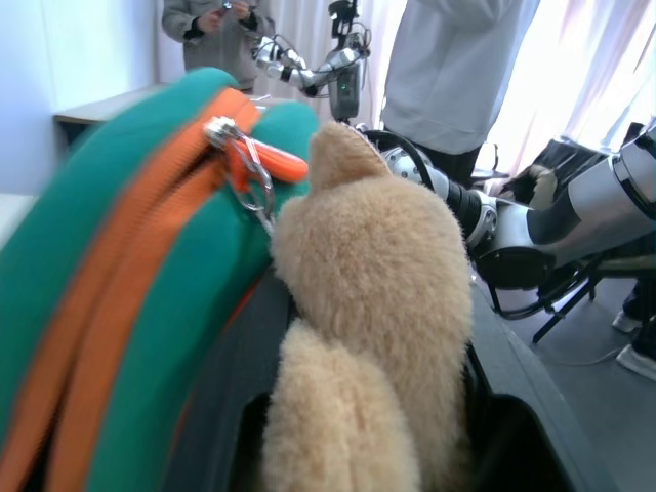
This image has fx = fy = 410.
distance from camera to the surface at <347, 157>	8 cm
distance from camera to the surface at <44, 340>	8 cm
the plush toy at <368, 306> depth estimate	6 cm
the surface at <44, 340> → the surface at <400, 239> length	7 cm
